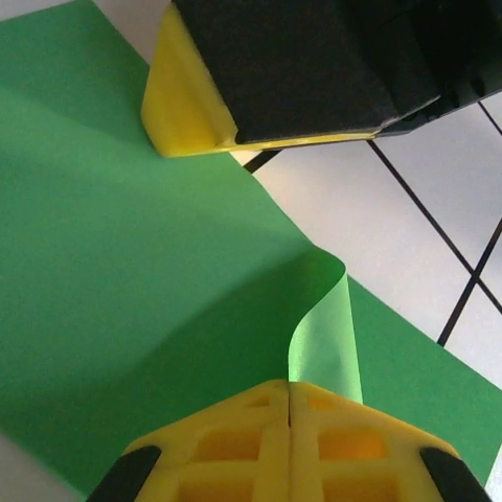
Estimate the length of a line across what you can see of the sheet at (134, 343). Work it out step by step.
Actual size: about 9.7 cm
Endpoints: (31, 454), (271, 200)
Apparent size = sqrt((271 - 31)^2 + (454 - 200)^2) = 349 px
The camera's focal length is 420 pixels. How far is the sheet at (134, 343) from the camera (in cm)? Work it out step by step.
Depth = focal length * actual size / apparent size = 420 * 9.7 / 349 = 11.7 cm
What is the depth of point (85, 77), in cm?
12.2
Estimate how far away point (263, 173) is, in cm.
14.5
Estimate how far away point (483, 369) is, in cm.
17.4
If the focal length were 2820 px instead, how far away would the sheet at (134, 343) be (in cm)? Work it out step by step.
Depth = focal length * actual size / apparent size = 2820 * 9.7 / 349 = 78.4 cm
